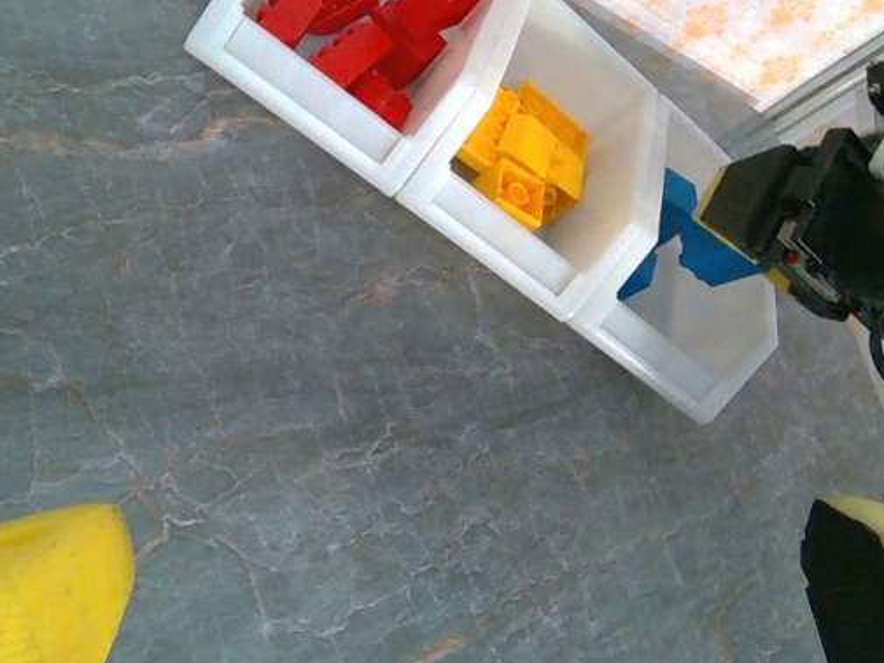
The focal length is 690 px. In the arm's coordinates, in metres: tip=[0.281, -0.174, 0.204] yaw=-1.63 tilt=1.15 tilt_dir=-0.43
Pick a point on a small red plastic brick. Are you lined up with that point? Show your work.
Small red plastic brick: at (363, 44)
Going straight down, the gripper lands at: (105, 639)
Gap right in the image ≈ 0.050 m
Gap up in the image ≈ 0.290 m
Image right, in the arm's axes = (cos(yaw), sin(yaw)) = (cos(-1.63), sin(-1.63)) = (-0.059, -0.998)
Image up, in the arm's axes = (-sin(yaw), cos(yaw)) = (0.998, -0.059)
Move = gap right * image right + gap up * image up = 0.050 * (-0.059, -0.998) + 0.290 * (0.998, -0.059) = (0.286, -0.067) m
New position = tip + move = (0.281, -0.174) + (0.286, -0.067) = (0.567, -0.241) m
Distance to move = sqrt(0.286^2 + (-0.067)^2) = 0.294 m
Lined up (within 0.02 m)? 0.294 >= 0.02, so no
